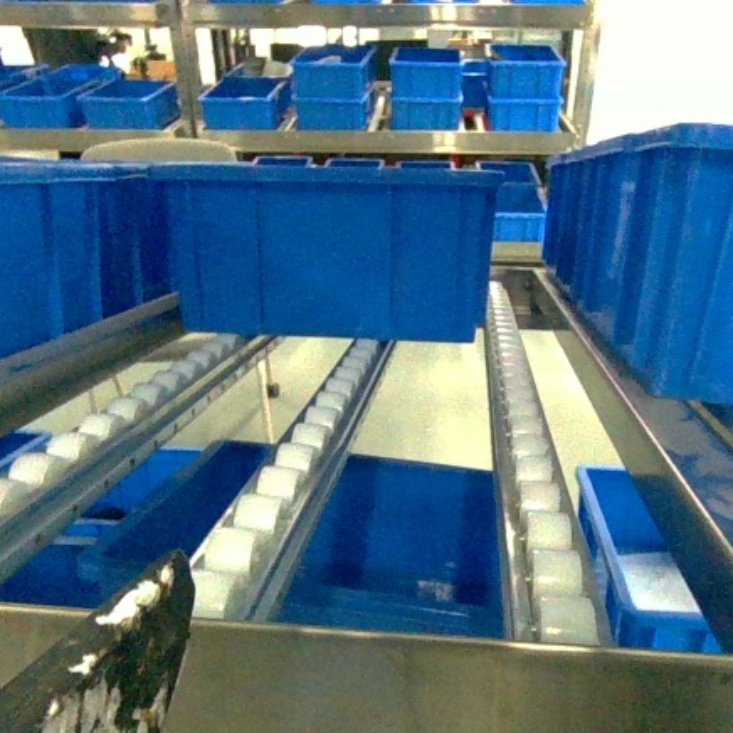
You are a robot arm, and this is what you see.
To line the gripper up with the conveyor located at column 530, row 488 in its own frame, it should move 2.1 inches to the right and 6.1 inches down.
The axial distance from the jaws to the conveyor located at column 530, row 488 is 9.1 inches.
